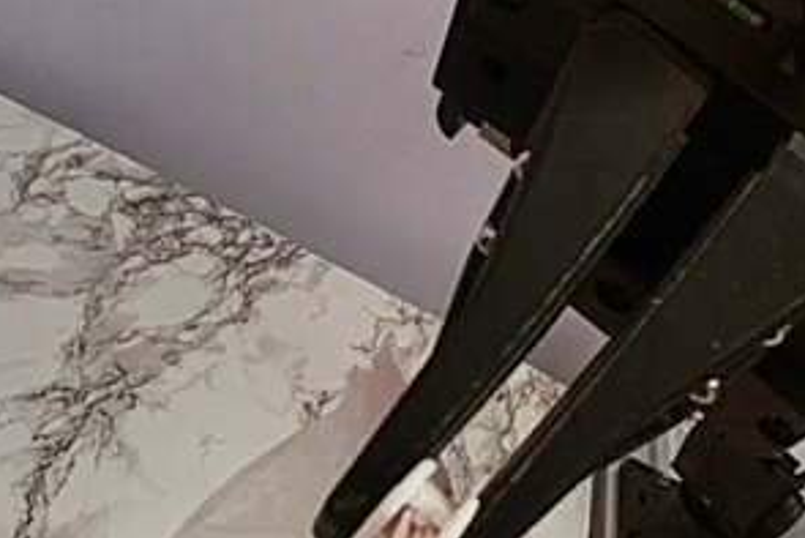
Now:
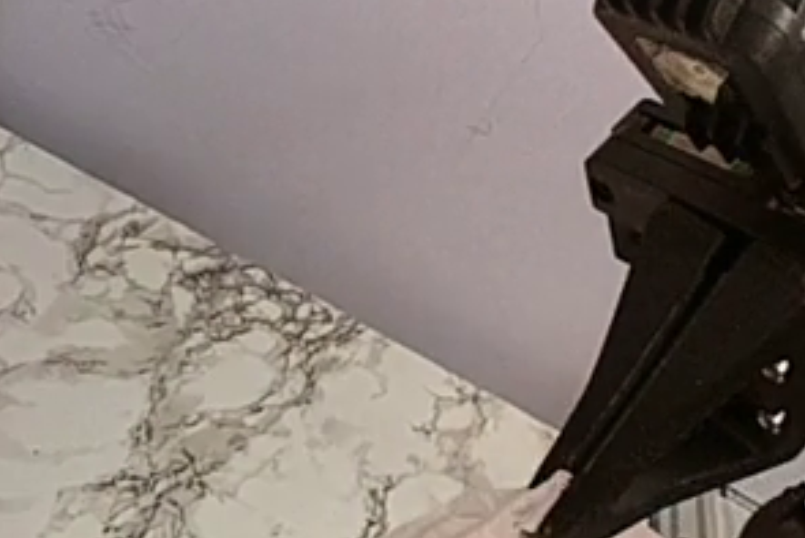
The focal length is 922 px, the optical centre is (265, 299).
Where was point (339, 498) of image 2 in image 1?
[272, 410]
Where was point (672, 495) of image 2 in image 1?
moved
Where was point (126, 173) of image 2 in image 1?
[72, 110]
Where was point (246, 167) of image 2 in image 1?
[188, 99]
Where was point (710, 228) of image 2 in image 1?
moved
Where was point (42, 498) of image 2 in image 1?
out of view
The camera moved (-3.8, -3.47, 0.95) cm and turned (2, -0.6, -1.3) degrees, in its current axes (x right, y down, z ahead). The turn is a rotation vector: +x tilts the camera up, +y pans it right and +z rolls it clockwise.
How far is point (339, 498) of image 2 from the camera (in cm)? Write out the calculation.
Same point in image 1: (272, 410)
Lens distortion: small
With the camera's turn undone = (272, 410) rotated by (-2, 0.6, 1.3) degrees = (279, 443)
Parallax in x = 279 - 339 = -60 px
Pixels from centre = 279 - 265 = 14 px
Depth = (focal length * move right - pixels from centre * move ahead) / parallax = (922 * (-3.8) - 14 * 0.95) / (-60) = (-3503.6 - 13.3) / (-60) = -3516.9 / (-60) = 58.6 cm
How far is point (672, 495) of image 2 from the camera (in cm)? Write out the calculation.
Same point in image 1: it moved, so can't triangulate
Depth ≈ 19.9 cm
